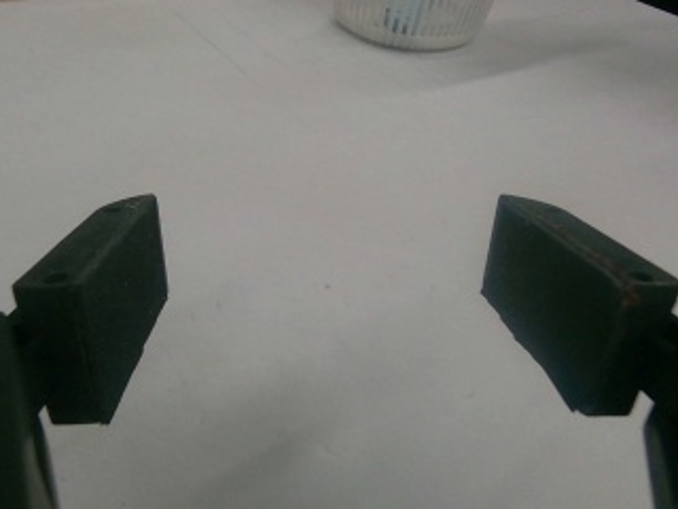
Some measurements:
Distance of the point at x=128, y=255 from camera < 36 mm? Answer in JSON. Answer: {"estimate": false}
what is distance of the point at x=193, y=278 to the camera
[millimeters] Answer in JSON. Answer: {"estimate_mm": 170}
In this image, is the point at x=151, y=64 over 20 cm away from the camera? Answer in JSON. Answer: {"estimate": true}
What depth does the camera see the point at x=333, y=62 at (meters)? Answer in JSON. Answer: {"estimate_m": 0.324}
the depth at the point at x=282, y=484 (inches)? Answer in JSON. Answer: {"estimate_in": 5.0}
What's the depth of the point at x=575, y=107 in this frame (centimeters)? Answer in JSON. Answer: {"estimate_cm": 33.7}
